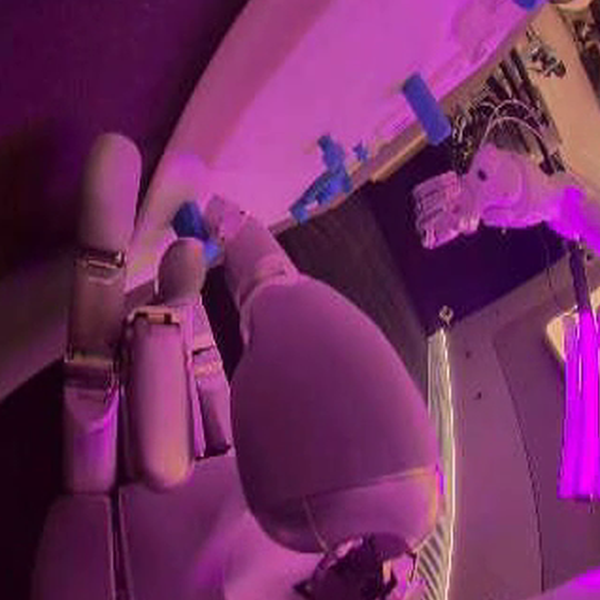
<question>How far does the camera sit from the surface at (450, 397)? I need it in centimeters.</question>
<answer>220.0cm.</answer>
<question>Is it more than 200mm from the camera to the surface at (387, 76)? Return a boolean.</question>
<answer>False</answer>
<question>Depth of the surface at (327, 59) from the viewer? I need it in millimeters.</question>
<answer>67mm.</answer>
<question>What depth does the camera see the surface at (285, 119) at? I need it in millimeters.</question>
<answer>86mm.</answer>
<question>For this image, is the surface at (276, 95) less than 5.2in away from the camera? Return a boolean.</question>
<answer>True</answer>
